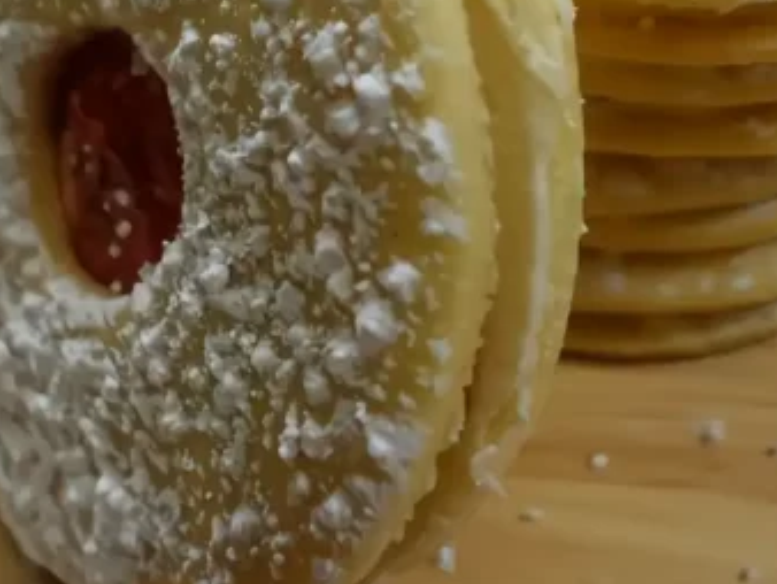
From the viewpoint of this photo, the round cookie located at (237, 155) is six inches away.
